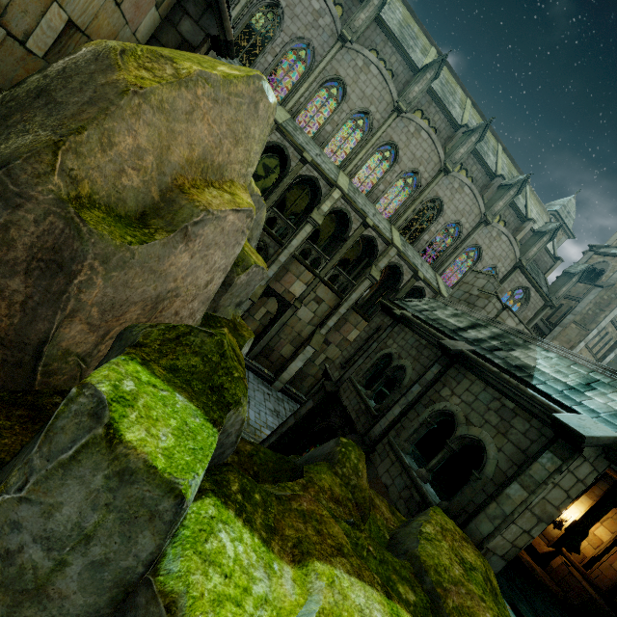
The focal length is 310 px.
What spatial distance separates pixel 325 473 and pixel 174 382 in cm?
385

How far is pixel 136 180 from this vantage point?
3.25 metres

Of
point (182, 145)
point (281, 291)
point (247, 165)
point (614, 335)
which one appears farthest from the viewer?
point (614, 335)

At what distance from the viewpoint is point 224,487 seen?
2.28m

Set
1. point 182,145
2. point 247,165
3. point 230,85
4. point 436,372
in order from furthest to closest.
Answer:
point 436,372 → point 247,165 → point 230,85 → point 182,145

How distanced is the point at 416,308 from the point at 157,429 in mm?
12722

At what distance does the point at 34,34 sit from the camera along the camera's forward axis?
366cm

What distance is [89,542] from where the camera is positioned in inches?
61.8

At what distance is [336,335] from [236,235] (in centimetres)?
2043

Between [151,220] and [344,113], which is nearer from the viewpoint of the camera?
[151,220]

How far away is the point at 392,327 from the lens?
13.1 m

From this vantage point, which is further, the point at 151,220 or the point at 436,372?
the point at 436,372

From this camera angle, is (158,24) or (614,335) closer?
(158,24)

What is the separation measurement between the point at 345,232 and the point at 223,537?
22.1 m

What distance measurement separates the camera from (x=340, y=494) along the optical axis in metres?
5.14

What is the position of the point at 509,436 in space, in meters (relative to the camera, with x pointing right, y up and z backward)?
(4.55, -2.89, -6.98)

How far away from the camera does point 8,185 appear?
247 centimetres

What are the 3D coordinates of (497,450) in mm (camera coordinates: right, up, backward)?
(4289, -3219, -6984)

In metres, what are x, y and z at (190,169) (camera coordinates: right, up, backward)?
(-1.47, 1.73, -3.84)

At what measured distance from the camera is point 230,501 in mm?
2242

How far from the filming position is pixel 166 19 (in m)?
5.39

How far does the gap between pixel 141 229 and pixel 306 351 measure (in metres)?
20.4

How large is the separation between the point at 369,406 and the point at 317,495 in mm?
6735
